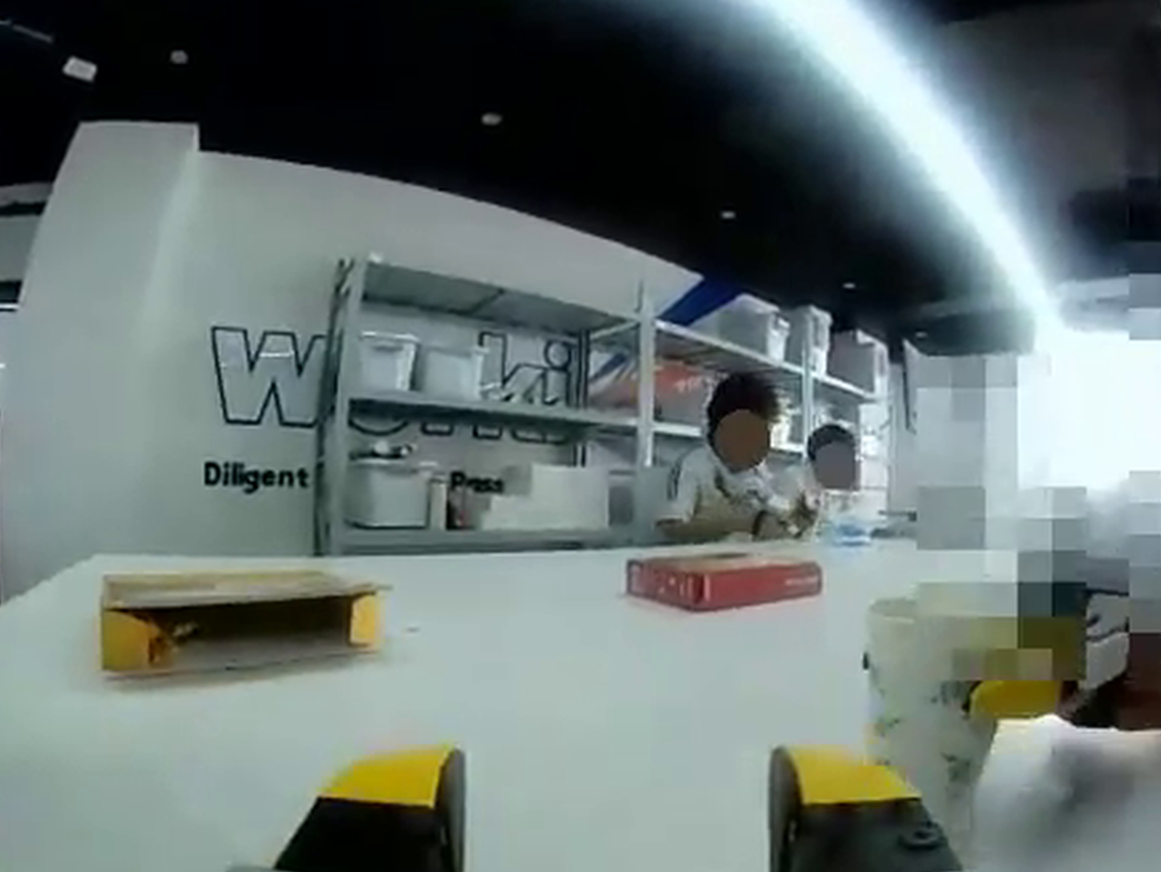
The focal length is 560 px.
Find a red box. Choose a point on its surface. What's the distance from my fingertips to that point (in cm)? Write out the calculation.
Where the fingertips would meet: pixel (621, 710), depth ~ 12.4 cm
Red box: pixel (723, 580), depth ~ 67.0 cm
Forward = object depth - fingertip depth = 67.0 - 12.4 = 54.6 cm
Right of the fingertips ~ 11.4 cm
Down from the fingertips ~ 5.5 cm
Total distance = sqrt(forward**2 + right**2 + down**2) = sqrt(54.6**2 + 11.4**2 + 5.5**2) = 56.0 cm
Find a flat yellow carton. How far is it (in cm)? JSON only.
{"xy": [240, 618], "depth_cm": 39.1}
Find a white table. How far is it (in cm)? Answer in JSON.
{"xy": [572, 703], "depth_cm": 34.8}
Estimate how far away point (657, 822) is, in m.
0.206
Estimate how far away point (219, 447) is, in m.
2.039
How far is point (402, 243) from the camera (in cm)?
258.1
